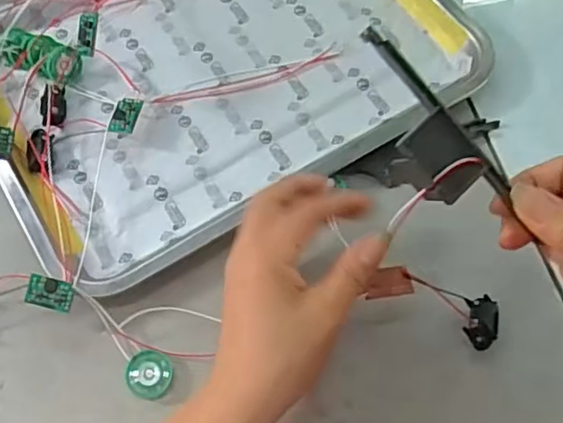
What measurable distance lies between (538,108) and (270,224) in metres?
0.247

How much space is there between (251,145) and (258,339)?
0.180 metres

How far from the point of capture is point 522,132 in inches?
18.31

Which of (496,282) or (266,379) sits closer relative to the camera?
(266,379)

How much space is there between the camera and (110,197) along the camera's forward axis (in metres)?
0.430

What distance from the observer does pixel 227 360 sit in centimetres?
31.6

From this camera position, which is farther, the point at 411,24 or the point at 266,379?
the point at 411,24

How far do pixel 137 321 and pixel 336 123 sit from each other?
0.652 feet

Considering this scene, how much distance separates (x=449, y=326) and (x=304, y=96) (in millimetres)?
191

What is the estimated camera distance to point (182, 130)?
456mm

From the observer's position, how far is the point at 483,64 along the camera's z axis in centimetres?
47.3

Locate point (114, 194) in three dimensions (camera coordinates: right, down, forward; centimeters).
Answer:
(-11.6, -1.2, 43.1)

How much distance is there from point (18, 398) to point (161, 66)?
25.8cm

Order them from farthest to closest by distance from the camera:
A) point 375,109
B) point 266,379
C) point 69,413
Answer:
1. point 375,109
2. point 69,413
3. point 266,379

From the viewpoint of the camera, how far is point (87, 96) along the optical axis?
1.521 feet

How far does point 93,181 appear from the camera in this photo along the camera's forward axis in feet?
1.438

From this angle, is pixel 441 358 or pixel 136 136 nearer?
pixel 441 358

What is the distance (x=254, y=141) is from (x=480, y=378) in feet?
0.703

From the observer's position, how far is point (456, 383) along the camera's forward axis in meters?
0.399

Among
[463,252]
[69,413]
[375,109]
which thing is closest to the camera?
[69,413]

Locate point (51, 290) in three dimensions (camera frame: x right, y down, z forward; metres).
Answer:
(-0.139, 0.048, 0.373)

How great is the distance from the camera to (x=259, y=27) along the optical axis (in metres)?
0.497

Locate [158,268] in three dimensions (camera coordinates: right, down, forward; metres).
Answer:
(-0.078, 0.036, 0.396)
